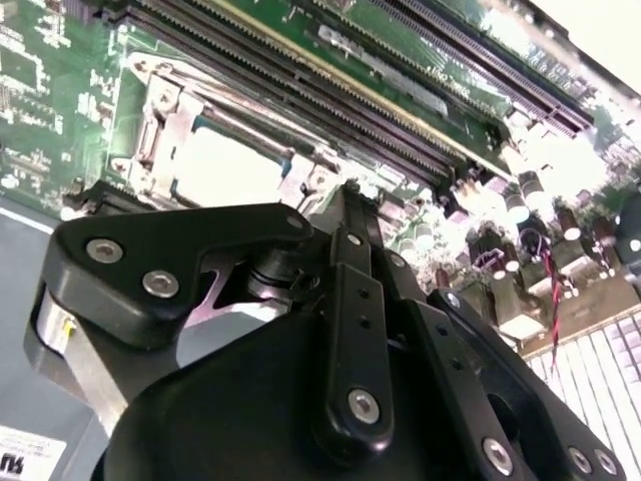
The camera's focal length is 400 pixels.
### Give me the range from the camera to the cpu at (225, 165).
16.8 cm

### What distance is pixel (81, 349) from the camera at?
7.0 cm

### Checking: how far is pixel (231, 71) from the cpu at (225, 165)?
3.9 cm

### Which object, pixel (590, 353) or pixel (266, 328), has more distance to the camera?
pixel (590, 353)

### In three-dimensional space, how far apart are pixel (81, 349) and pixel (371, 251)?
8.6 cm

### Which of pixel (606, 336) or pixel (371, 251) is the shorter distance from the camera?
pixel (371, 251)

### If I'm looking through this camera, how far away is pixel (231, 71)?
14.4 cm

